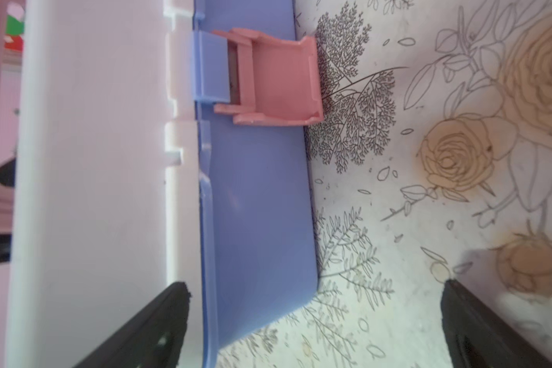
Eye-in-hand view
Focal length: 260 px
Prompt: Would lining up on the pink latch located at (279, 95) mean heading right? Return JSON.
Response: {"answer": false}

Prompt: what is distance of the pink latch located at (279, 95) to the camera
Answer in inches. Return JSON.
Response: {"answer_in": 5.8}

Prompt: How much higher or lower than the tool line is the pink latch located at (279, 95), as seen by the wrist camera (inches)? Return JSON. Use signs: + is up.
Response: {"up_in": 1.8}

